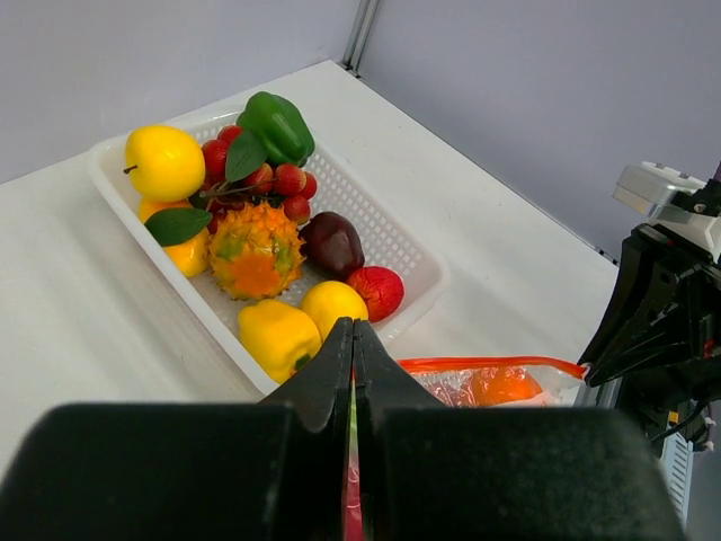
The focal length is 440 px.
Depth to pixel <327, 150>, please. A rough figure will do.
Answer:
56cm
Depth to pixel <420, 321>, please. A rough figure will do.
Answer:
58cm
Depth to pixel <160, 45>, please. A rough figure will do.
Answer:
55cm
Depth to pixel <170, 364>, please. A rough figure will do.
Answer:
45cm
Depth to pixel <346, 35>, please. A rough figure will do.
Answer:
89cm
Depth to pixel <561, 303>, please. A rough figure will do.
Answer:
68cm
